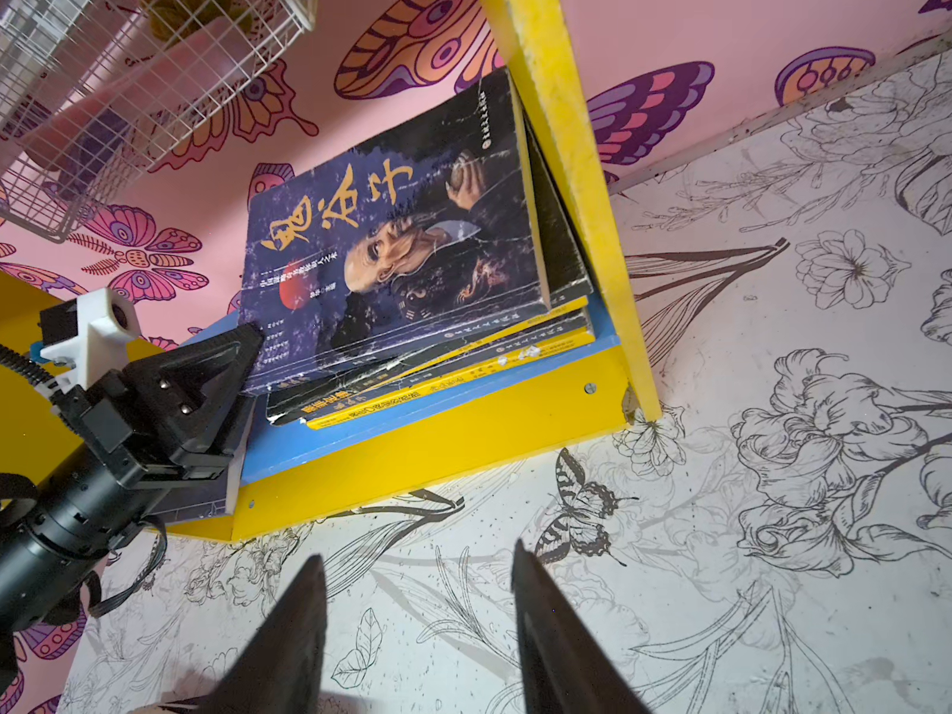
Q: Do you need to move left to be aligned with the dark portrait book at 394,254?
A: Yes.
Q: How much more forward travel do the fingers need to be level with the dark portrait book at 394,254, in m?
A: 0.165 m.
